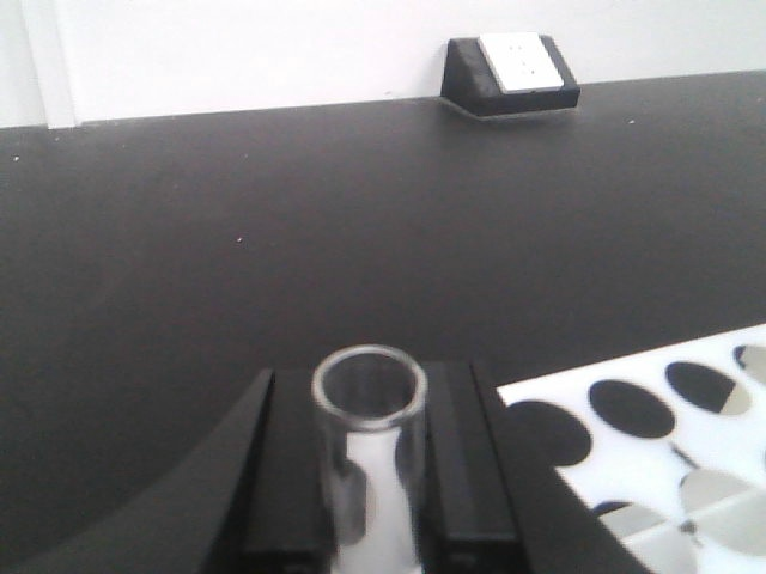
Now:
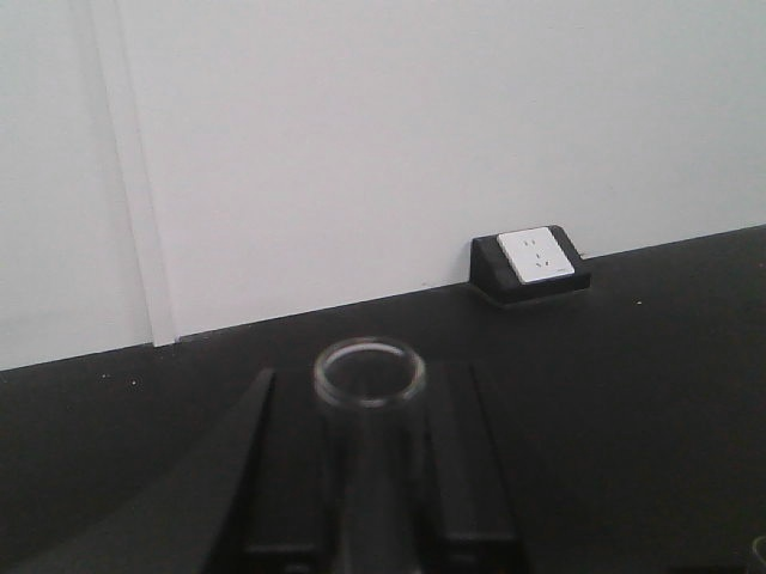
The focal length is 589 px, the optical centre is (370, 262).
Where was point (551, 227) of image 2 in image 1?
[540, 36]
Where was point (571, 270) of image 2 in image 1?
[560, 83]
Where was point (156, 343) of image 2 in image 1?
[51, 125]
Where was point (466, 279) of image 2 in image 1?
[437, 90]
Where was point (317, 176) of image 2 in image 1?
out of view
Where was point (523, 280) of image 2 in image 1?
[505, 88]
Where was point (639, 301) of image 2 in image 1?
[632, 120]
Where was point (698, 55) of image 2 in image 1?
out of view
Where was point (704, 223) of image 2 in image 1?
[700, 56]
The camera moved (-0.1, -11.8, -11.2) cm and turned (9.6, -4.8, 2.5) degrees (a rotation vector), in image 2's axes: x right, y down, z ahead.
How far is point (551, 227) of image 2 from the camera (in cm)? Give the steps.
Same point in image 1: (540, 36)
Lens distortion: small
Without the rotation = (540, 36) rotated by (-9.6, 4.8, -2.5) degrees = (577, 131)
Shift in y = 131 − 227 = -96 px
Pixels from centre = 131 − 262 = -131 px
Depth = (focal length × move down − pixels from centre × move ahead) ÷ shift = (589 × (-11.8) − (-131) × (-11.2)) ÷ (-96) = (-6950.2 − 1467.2) ÷ (-96) = -8417.4 ÷ (-96) = 87.7 cm
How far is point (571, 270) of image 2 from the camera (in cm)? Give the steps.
Same point in image 1: (560, 83)
Lens distortion: small
Without the rotation = (560, 83) rotated by (-9.6, 4.8, -2.5) degrees = (602, 174)
Shift in y = 174 − 270 = -96 px
Pixels from centre = 174 − 262 = -88 px
Depth = (focal length × move down − pixels from centre × move ahead) ÷ shift = (589 × (-11.8) − (-88) × (-11.2)) ÷ (-96) = (-6950.2 − 985.6) ÷ (-96) = -7935.8 ÷ (-96) = 82.7 cm
